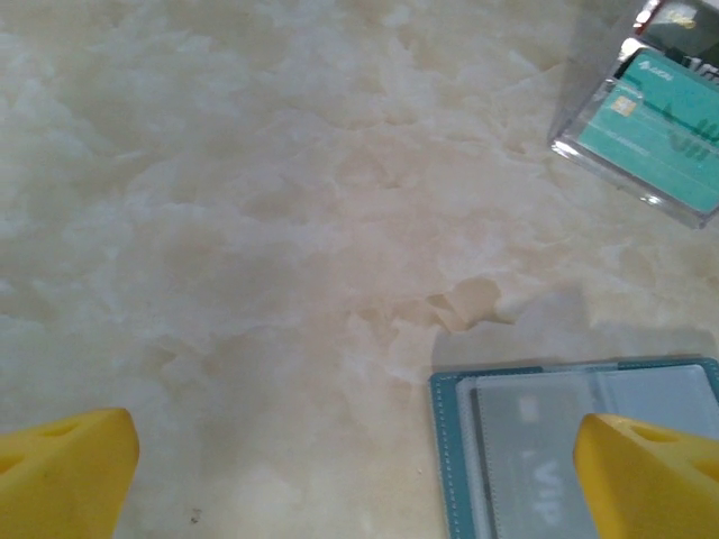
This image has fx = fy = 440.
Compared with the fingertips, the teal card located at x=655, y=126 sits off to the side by 17.2 cm right.
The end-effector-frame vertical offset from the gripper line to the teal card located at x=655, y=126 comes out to 3.8 cm up.
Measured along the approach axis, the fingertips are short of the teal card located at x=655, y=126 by 19.4 cm.
